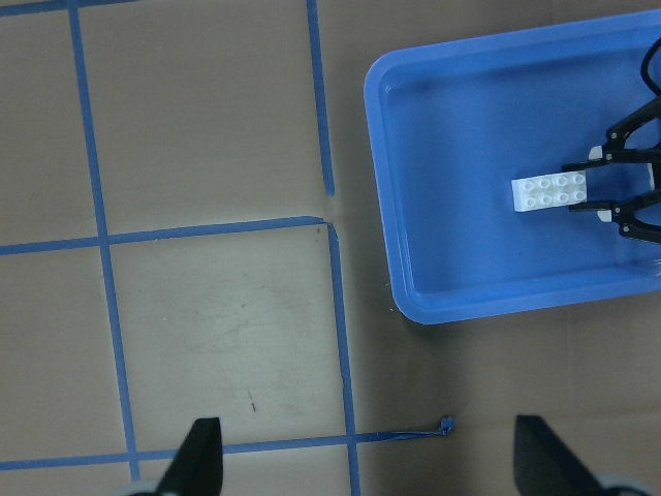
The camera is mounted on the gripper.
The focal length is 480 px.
Seen from the camera, the blue tray @ [469, 116] lies at a depth of 48.8 cm.
Lining the jaws up with the blue tray @ [469, 116] requires a translation of 12.6 cm to the right and 15.8 cm up.
